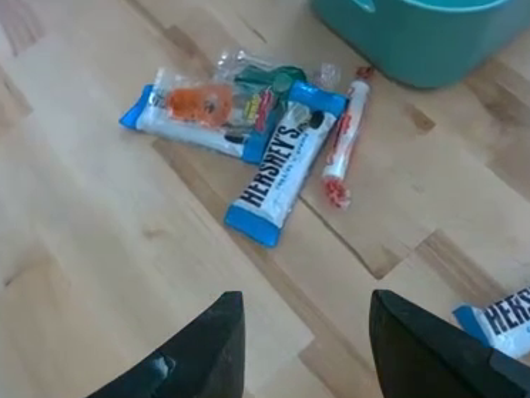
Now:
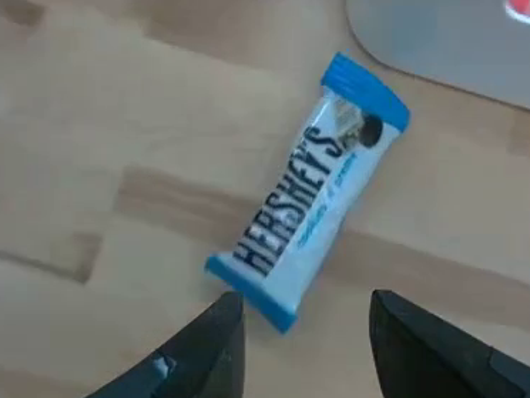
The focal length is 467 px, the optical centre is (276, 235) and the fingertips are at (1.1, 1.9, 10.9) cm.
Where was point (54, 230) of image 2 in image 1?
[376, 241]
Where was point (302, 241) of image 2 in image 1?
out of view
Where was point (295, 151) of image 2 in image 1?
out of view
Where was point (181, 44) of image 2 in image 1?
[504, 179]
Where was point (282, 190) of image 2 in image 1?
out of view
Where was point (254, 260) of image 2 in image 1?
[495, 321]
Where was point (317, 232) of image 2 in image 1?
out of view
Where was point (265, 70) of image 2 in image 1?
out of view
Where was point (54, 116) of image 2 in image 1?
[410, 182]
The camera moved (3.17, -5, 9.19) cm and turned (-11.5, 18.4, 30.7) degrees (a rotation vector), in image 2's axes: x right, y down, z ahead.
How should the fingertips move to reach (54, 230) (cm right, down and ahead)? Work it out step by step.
In image 1: (376, 241)
Lens distortion: small
Without the rotation = (376, 241) rotated by (11.5, -18.4, -30.7) degrees = (195, 137)
Disparity in x = 195 − 54 = 141 px
Pixels from centre = 195 − 276 = -81 px
Depth = (focal length × move right − pixels from centre × move ahead) ÷ disparity = (467 × 3.17 − (-81) × 9.19) ÷ 141 = (1480.39 − (-744.39)) ÷ 141 = 2224.78 ÷ 141 = 15.8 cm
Right of the camera = (x − centre x) × depth ÷ focal length = (54 − 276) × 15.8 ÷ 467 = -7.5 cm
Down from the camera = (y − centre y) × depth ÷ focal length = (230 − 235) × 15.8 ÷ 467 = -0.2 cm
Offset = (right, down, depth) − fingertips = (-7.5, -0.2, 15.8) − (1.1, 1.9, 10.9) = (-8.6, -2.1, 4.9) cm
Between the fingers? no
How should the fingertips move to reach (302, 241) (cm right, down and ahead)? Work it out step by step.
In image 1: out of view, so can't triangulate
Depth by eye ≈ 14.5 cm
Right of the camera = (x − centre x) × depth ÷ focal length = (302 − 276) × 14.5 ÷ 467 = 0.8 cm
Down from the camera = (y − centre y) × depth ÷ focal length = (241 − 235) × 14.5 ÷ 467 = 0.2 cm
Offset = (right, down, depth) − fingertips = (0.8, 0.2, 14.5) − (1.1, 1.9, 10.9) = (-0.3, -1.7, 3.6) cm
Between the fingers? no
